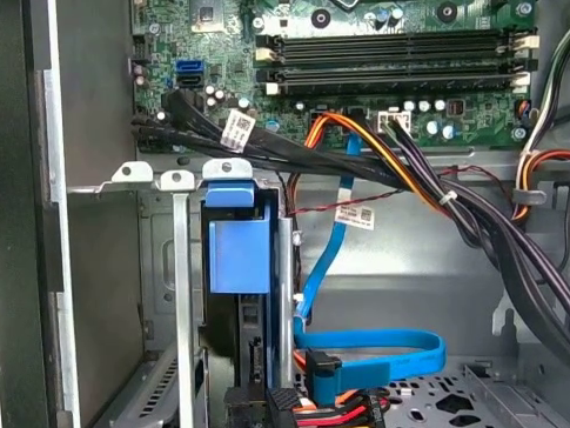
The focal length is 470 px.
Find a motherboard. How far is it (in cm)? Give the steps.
Location: (285, 32)
Edge pixels: (134, 44), (537, 44)
Apparent size = 537 - 134 = 403 px
Physical size ≈ 23.7 cm
Depth = focal length × physical size / apparent size = 470 × 23.7 / 403 = 27.6 cm
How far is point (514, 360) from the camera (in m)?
0.310
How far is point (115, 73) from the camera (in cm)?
27.0
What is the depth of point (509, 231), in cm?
22.3
